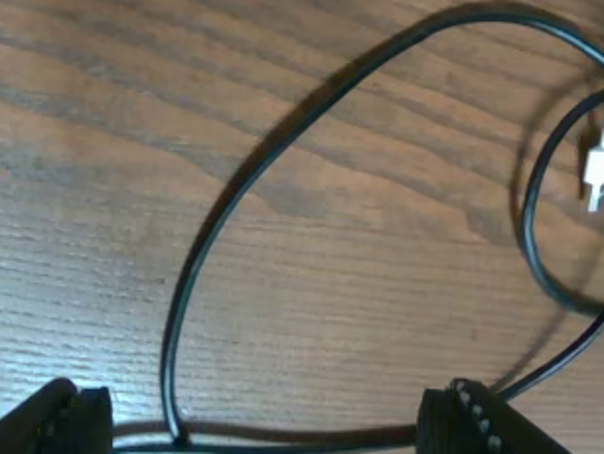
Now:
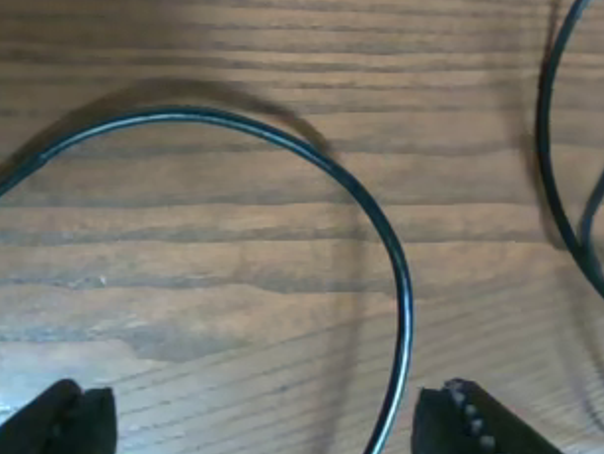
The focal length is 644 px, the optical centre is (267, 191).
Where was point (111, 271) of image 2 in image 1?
[473, 160]
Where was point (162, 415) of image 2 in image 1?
[470, 278]
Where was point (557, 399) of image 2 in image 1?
out of view
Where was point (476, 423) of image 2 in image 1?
on the gripper
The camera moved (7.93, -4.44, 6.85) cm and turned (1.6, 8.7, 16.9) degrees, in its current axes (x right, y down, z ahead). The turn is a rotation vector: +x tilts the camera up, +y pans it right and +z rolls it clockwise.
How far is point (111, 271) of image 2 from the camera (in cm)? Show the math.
In image 1: (473, 160)
Lens distortion: small
With the camera's turn undone = (473, 160) rotated by (-1.6, -8.7, -16.9) degrees = (356, 136)
Parallax in x = 356 − 111 = 245 px
Pixels from centre = 356 − 267 = 89 px
Depth = (focal length × move right − pixels from centre × move ahead) ÷ parallax = (644 × 7.93 − 89 × 6.85) ÷ 245 = (5106.92 − 609.65) ÷ 245 = 4497.27 ÷ 245 = 18.4 cm
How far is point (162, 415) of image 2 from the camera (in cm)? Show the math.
In image 1: (470, 278)
Lens distortion: small
With the camera's turn undone = (470, 278) rotated by (-1.6, -8.7, -16.9) degrees = (387, 246)
Parallax in x = 387 − 162 = 225 px
Pixels from centre = 387 − 267 = 120 px
Depth = (focal length × move right − pixels from centre × move ahead) ÷ parallax = (644 × 7.93 − 120 × 6.85) ÷ 225 = (5106.92 − 822) ÷ 225 = 4284.92 ÷ 225 = 19.0 cm
